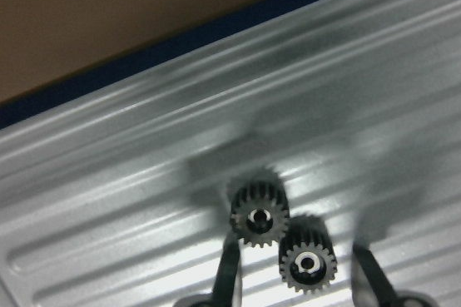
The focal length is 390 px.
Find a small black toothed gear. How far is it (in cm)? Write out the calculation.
Position in the image: (307, 258)
Edge pixels: (307, 215), (307, 291)
Apparent size = 291 − 215 = 76 px
True size ≈ 2.7 cm
Distance from the camera = focal length × true size ÷ apparent size = 390 × 2.7 ÷ 76 = 13.9 cm
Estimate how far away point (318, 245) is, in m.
0.138
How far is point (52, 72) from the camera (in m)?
0.138
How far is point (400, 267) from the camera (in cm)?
15.4
